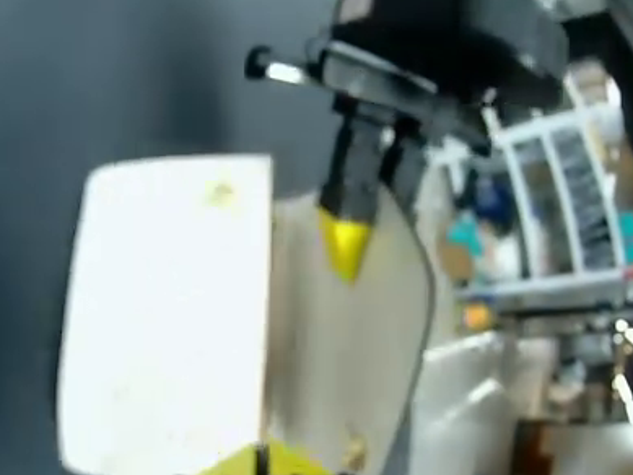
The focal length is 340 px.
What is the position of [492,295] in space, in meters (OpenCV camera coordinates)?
(1.416, 0.383, 2.500)

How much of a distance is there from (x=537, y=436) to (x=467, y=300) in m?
2.161

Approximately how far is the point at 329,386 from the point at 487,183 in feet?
10.146

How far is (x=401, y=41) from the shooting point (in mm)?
136

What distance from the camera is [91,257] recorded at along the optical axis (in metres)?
0.194

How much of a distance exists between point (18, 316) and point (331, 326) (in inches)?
8.30

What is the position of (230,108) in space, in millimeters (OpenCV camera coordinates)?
(-88, -146, 358)

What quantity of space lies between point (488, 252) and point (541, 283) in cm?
45.7

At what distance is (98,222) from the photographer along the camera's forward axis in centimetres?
20.2

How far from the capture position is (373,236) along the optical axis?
7.12 inches

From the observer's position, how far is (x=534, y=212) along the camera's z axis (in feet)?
7.811

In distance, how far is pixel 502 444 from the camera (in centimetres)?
323.0

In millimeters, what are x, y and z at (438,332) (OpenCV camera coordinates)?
(899, 641, 2337)

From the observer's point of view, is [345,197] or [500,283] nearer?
[345,197]

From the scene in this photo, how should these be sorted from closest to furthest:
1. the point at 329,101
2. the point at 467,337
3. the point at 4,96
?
the point at 4,96, the point at 329,101, the point at 467,337

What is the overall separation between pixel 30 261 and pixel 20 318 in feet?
0.136

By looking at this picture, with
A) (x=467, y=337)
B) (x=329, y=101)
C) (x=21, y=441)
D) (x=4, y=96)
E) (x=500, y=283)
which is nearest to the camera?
(x=21, y=441)

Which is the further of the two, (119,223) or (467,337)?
(467,337)

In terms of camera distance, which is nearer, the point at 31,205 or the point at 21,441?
the point at 21,441

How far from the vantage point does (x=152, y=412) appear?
0.161 meters

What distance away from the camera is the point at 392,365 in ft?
0.492

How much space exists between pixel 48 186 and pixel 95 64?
0.139 m

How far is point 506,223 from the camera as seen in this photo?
264.0 centimetres
